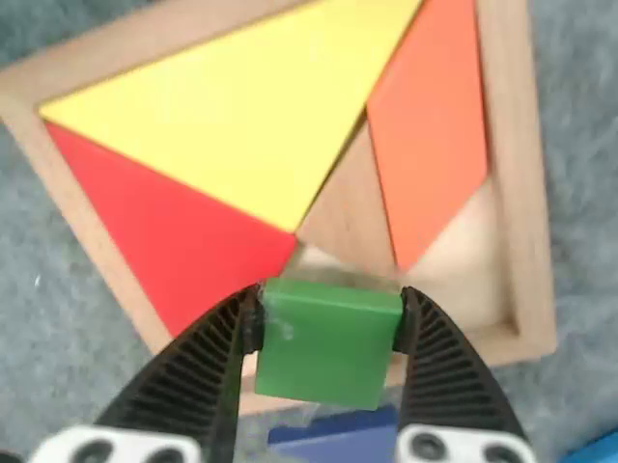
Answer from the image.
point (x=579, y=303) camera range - 14.8 centimeters.
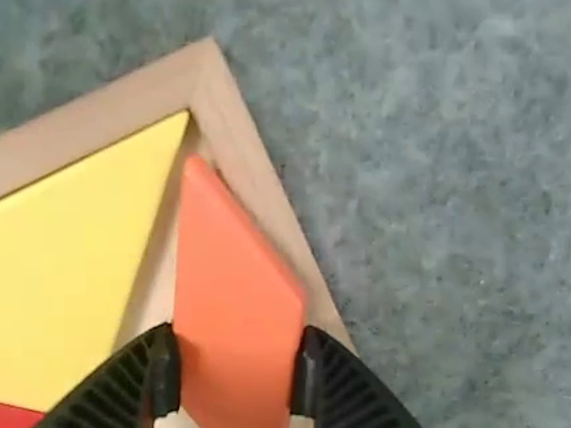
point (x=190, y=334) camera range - 12.7 centimeters.
